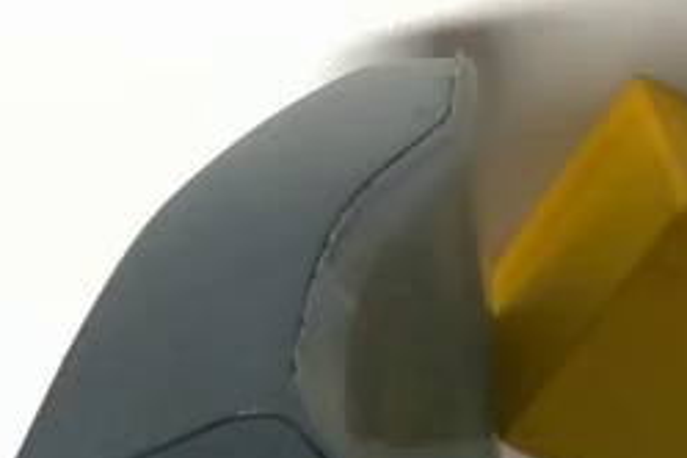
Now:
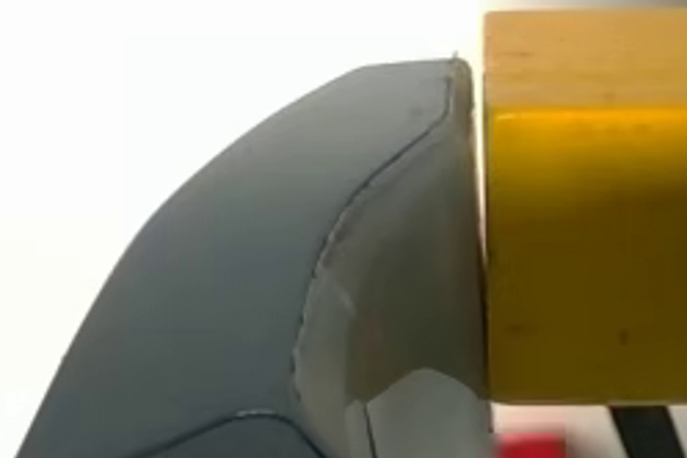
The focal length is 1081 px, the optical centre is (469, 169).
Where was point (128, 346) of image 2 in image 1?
on the gripper
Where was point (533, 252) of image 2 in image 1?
moved
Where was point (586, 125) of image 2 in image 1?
moved
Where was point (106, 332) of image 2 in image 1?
on the gripper
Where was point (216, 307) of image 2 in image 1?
on the gripper
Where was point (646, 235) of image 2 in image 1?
moved
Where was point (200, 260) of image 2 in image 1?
on the gripper
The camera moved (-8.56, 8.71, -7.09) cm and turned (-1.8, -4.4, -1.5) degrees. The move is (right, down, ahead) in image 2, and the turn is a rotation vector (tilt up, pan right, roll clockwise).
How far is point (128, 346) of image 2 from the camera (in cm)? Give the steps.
Same point in image 1: it moves with the camera, so can't triangulate
Depth ≈ 8.2 cm
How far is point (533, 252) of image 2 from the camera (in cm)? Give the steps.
Same point in image 1: it moved, so can't triangulate
Depth ≈ 11.1 cm
